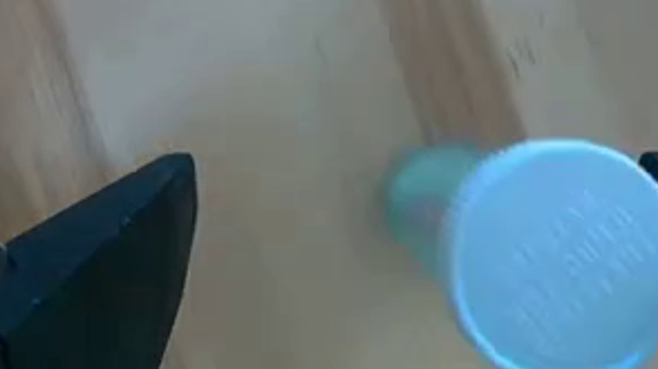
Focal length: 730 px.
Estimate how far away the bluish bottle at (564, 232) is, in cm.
8.3
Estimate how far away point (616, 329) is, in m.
0.079
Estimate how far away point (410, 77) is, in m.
0.139
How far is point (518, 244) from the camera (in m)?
0.079
